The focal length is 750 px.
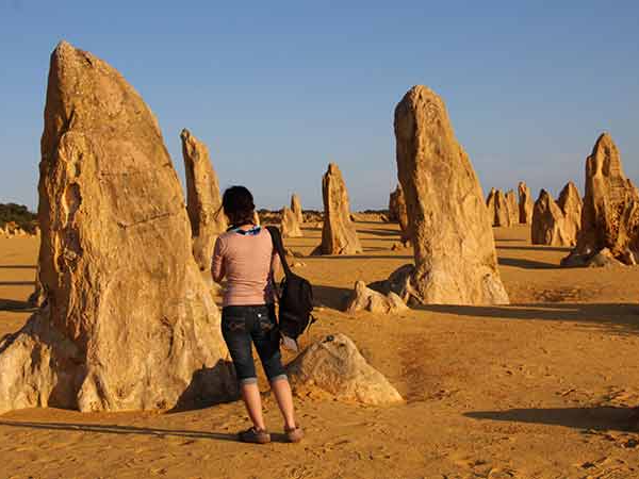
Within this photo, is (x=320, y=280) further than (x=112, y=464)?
Yes

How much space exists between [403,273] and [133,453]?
28.5 ft

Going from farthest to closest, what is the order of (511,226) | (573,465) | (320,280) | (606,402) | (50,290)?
(511,226) → (320,280) → (50,290) → (606,402) → (573,465)

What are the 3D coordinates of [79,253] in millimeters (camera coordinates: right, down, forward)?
(-2296, 138, 7194)

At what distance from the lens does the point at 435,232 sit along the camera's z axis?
12820 millimetres

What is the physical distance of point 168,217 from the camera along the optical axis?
7.43 m

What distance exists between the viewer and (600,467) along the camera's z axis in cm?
445

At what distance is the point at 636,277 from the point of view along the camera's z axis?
15026 millimetres

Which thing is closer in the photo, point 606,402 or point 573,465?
point 573,465

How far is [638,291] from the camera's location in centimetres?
1366

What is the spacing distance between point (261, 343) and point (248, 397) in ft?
1.24

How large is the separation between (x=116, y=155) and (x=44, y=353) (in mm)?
2033

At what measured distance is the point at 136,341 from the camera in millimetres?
7141

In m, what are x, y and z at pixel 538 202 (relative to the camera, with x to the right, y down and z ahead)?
(8.28, -1.39, 28.00)

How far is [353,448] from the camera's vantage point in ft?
16.2

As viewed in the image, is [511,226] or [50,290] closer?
[50,290]

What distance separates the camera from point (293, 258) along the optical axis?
20.6 m

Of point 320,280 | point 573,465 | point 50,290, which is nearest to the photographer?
point 573,465

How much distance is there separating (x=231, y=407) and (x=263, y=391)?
921 mm

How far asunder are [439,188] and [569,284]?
3.76 m

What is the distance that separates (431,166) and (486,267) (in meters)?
2.06

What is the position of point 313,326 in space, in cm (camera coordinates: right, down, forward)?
(-8, 117, 1007)

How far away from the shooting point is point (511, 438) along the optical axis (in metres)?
5.14
